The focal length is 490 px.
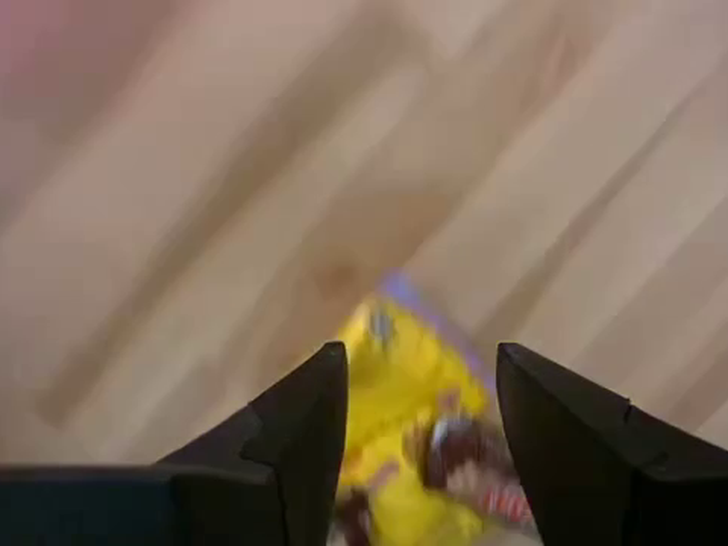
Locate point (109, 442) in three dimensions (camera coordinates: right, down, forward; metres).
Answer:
(-0.118, 0.079, 0.230)

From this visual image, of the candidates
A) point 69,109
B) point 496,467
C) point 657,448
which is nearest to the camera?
point 657,448

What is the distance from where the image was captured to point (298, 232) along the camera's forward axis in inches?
8.42

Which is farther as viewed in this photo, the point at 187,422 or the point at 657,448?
the point at 187,422

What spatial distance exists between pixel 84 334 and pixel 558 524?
8.28 inches

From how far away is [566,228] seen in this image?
0.720 ft

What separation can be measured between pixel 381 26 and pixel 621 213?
13.3cm

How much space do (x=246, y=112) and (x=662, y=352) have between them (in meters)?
0.223

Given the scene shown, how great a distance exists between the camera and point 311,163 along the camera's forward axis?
0.208 metres

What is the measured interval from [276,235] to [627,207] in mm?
158

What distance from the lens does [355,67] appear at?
201 mm

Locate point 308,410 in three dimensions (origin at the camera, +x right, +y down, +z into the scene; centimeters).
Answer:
(-0.8, 2.0, 7.2)

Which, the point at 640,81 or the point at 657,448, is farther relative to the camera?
the point at 640,81

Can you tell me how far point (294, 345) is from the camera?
0.225 m

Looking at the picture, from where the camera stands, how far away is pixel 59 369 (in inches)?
8.73

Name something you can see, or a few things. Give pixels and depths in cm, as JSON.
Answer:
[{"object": "yellow packet", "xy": [398, 385], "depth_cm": 22.5}]

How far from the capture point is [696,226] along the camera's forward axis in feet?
0.729

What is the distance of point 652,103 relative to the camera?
21.0 centimetres
